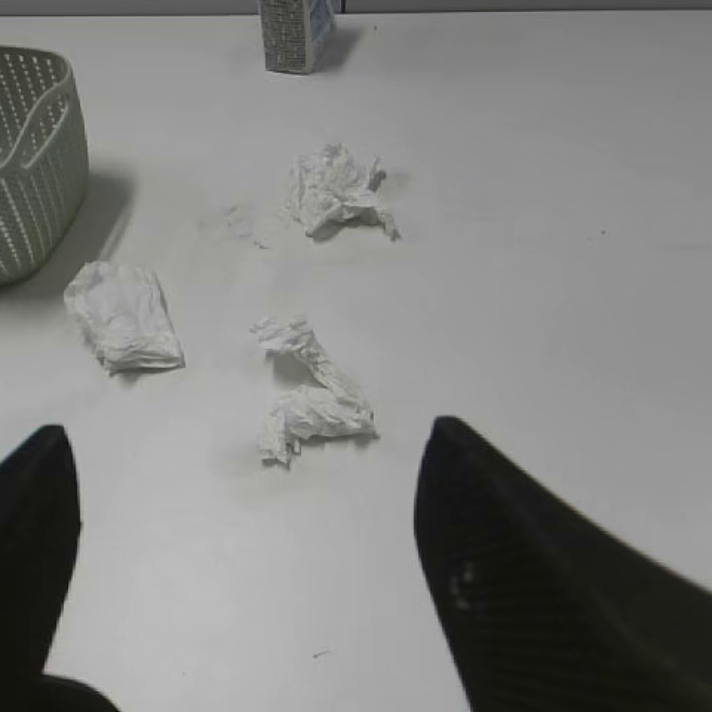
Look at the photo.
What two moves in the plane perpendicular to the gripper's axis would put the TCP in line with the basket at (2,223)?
13.5 centimetres left, then 4.4 centimetres down
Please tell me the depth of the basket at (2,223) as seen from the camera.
41.6 centimetres
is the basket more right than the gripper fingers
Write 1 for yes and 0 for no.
0
